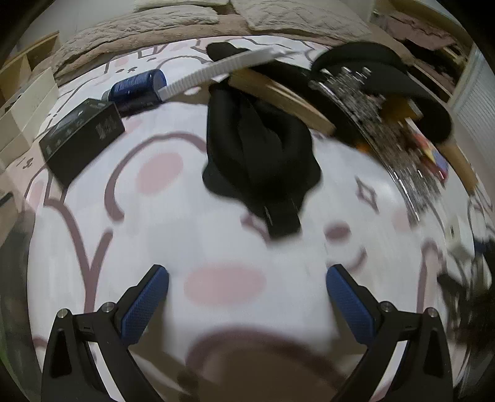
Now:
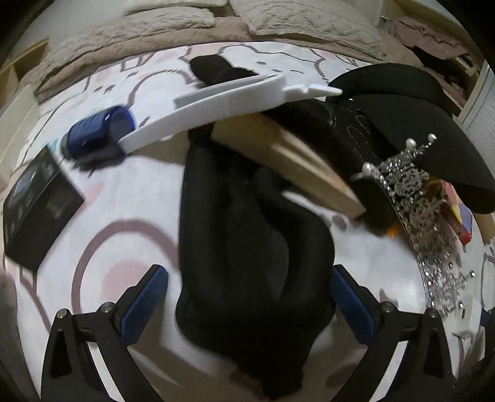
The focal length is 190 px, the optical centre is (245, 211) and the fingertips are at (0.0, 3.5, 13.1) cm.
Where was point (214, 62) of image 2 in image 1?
[225, 46]
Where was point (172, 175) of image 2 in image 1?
[200, 109]
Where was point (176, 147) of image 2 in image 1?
[200, 96]
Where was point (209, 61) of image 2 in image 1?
[221, 45]
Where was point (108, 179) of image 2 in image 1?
[145, 117]
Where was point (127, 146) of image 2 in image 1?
[164, 94]
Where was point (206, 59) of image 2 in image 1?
[218, 44]
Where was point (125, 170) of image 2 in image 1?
[161, 110]
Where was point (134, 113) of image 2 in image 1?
[165, 77]
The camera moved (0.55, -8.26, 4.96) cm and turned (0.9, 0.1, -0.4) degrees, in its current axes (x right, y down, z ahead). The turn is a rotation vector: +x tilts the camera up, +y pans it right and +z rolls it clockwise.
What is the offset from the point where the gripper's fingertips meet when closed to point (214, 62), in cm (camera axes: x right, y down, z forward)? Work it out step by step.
Match in image 1: (225, 46)
Lens distortion: large, but it mostly cancels out here
Without the rotation = (225, 46) rotated by (-0.9, -0.1, 0.4) degrees = (226, 51)
Shift in x = 226 - 214 = 12 px
Pixels from centre = 226 - 245 = -19 px
Depth = (focal length · move right - pixels from centre · move ahead) / shift = (190 · 0.55 - (-19) · 4.96) / 12 = (104.5 - (-94.24)) / 12 = 198.74 / 12 = 16.6 cm
Right of the camera ≈ -3.5 cm
Down from the camera ≈ -17.0 cm
Offset = (right, down, depth) - fingertips = (-3.5, -17.0, 16.6) - (0.0, 3.5, 13.1) = (-3.5, -20.5, 3.5) cm
Between the fingers? no
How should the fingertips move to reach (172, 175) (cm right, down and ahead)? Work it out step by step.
Match in image 1: (200, 109)
Lens distortion: too large to triangulate
Estimated depth ≈ 13.7 cm
Right of the camera ≈ -5.6 cm
Down from the camera ≈ -2.8 cm
Offset = (right, down, depth) - fingertips = (-5.6, -2.8, 13.7) - (0.0, 3.5, 13.1) = (-5.6, -6.3, 0.6) cm
Between the fingers? no
